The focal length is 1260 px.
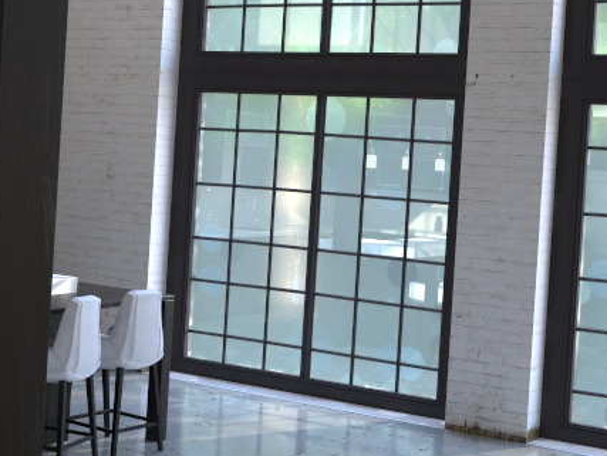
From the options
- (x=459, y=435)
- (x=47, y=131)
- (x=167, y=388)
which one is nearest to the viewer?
(x=47, y=131)

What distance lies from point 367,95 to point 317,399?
2224 mm

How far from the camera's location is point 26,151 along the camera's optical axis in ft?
6.51

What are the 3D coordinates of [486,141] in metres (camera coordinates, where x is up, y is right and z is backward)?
(0.57, 1.19, -8.37)

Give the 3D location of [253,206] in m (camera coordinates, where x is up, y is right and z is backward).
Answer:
(0.16, -0.38, -9.59)

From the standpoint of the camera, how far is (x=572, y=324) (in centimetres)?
840

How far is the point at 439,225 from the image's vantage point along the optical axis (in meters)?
8.88

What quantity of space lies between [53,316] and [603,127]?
3.74m

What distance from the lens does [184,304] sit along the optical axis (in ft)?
32.3

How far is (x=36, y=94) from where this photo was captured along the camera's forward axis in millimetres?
1994

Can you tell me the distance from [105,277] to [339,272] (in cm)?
191

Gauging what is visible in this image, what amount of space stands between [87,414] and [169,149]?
299cm

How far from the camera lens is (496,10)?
8.31 m

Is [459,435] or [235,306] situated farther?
[235,306]

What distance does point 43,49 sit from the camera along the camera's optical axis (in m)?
2.00

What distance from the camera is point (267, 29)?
31.2 ft

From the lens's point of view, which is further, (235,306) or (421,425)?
(235,306)

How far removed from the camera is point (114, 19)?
979 centimetres

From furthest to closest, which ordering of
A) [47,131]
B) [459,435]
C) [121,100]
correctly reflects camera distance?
1. [121,100]
2. [459,435]
3. [47,131]

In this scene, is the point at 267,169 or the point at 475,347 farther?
the point at 267,169

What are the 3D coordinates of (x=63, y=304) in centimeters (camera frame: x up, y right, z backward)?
(-42, -130, -676)

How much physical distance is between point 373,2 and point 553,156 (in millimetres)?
1756

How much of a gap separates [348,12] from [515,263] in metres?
2.24
